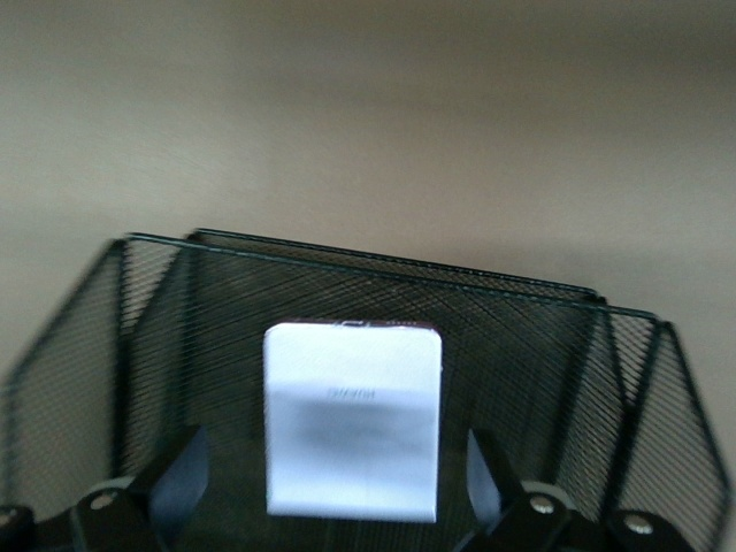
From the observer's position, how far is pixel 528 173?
0.836 ft

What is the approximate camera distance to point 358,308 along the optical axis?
262mm

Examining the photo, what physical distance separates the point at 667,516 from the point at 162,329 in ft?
0.846

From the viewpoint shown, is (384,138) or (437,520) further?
(437,520)

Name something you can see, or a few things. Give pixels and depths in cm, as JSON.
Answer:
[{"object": "phone", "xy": [352, 414], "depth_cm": 18.4}]

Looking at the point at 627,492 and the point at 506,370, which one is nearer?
the point at 627,492

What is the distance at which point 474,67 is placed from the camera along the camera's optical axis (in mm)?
249

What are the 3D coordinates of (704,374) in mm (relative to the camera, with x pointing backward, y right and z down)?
(-265, 201, 58)

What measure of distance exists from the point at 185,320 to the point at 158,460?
150mm

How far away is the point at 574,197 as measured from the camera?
255 millimetres

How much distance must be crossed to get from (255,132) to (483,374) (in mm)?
195

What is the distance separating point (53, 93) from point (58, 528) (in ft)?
0.827

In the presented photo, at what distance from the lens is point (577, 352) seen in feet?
0.862

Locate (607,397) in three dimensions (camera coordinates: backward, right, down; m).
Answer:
(-0.242, 0.130, 0.066)

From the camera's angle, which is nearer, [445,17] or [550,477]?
[445,17]

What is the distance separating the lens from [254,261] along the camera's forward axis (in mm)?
260

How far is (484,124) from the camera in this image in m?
0.252

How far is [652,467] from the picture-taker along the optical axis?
195mm
